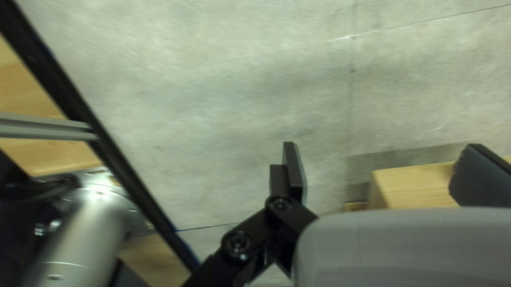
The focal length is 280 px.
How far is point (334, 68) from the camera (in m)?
0.309
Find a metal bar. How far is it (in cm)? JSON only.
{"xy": [20, 126], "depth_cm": 25.1}
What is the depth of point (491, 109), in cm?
34.9
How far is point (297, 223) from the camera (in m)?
0.097
